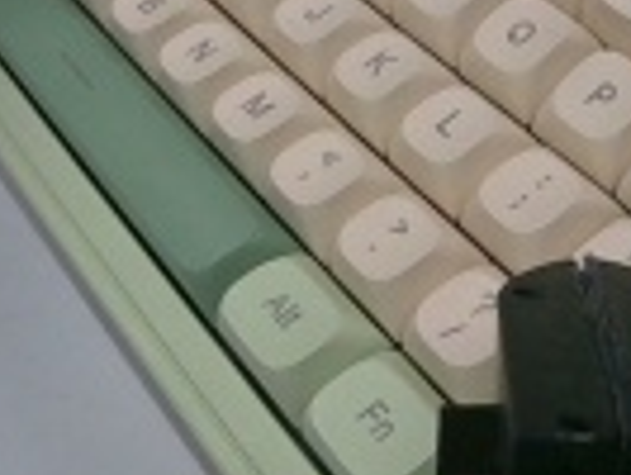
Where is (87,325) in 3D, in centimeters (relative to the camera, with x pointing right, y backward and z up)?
(-4.0, -19.8, -1.6)

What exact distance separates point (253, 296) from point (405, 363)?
0.026 meters

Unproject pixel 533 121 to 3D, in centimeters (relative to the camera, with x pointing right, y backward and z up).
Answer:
(3.4, -15.8, 1.8)

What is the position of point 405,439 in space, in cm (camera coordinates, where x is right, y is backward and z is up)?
(1.2, -13.2, -2.6)

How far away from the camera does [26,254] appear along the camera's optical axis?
21.3 cm

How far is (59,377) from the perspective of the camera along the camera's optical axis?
7.60 inches

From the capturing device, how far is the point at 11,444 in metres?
0.189

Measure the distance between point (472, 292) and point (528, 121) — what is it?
0.111ft

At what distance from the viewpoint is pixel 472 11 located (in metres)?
0.168

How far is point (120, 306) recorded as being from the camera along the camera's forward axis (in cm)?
17.0

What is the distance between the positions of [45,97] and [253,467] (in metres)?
0.086

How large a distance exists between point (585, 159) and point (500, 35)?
2.7 centimetres

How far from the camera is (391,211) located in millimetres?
152

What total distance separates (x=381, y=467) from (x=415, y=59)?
0.069 m

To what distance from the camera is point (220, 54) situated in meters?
0.184

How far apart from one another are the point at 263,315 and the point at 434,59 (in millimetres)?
52

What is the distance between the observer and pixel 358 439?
13.4cm

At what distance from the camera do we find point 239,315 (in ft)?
0.499
